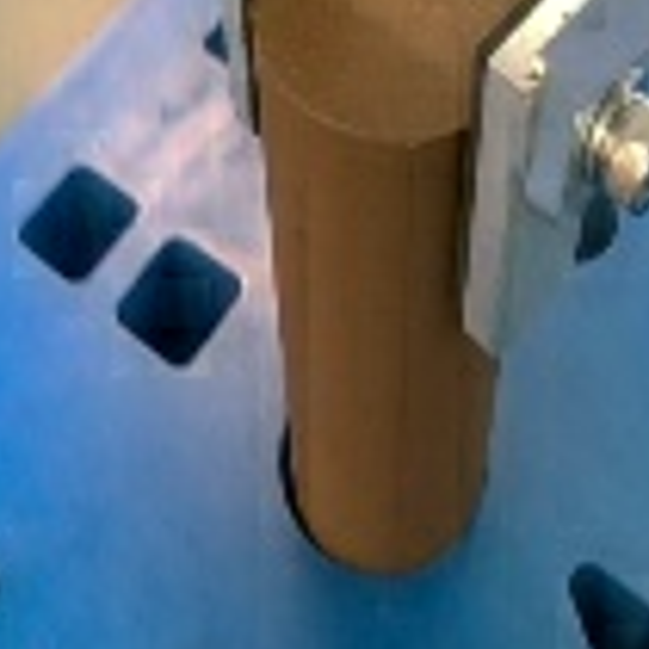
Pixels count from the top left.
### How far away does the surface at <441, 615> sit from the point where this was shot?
18.5 centimetres

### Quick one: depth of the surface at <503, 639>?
18.2 centimetres

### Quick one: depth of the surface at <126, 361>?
21.6 centimetres

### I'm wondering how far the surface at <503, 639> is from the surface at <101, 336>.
10.2 centimetres

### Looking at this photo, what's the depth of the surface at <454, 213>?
12.8 centimetres

